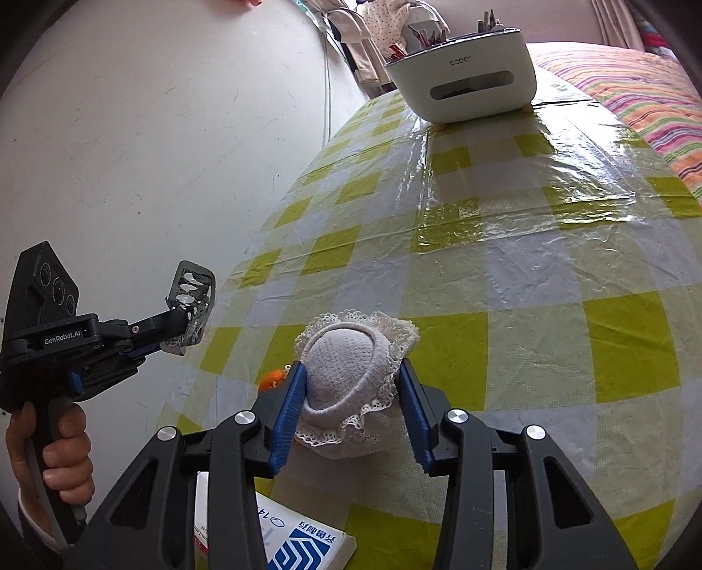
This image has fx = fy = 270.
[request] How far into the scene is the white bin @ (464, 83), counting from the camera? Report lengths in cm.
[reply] About 23.0 cm.
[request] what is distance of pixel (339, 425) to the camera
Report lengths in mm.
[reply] About 107 mm from the camera.
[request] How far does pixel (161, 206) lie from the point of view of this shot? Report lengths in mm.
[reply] Depth: 446 mm.
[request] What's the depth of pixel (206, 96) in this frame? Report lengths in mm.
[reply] Pixel (206, 96) sits about 497 mm away.
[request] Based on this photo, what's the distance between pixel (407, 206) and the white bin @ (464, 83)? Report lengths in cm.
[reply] It comes to 19.8 cm.
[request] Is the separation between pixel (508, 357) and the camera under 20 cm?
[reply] Yes
